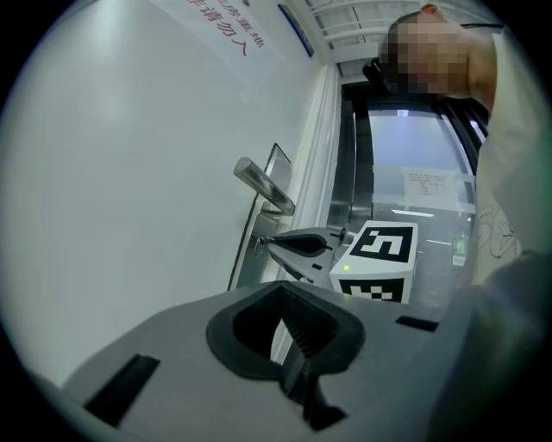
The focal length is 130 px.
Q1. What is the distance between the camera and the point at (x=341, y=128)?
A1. About 633 millimeters.

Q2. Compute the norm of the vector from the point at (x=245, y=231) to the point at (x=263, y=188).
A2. About 92 millimeters.

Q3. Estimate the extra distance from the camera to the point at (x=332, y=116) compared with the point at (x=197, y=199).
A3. About 267 millimeters.

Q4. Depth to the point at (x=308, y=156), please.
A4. About 311 millimeters.

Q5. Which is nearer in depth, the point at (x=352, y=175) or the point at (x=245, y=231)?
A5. The point at (x=245, y=231).

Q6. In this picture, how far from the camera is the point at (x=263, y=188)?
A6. About 151 millimeters.

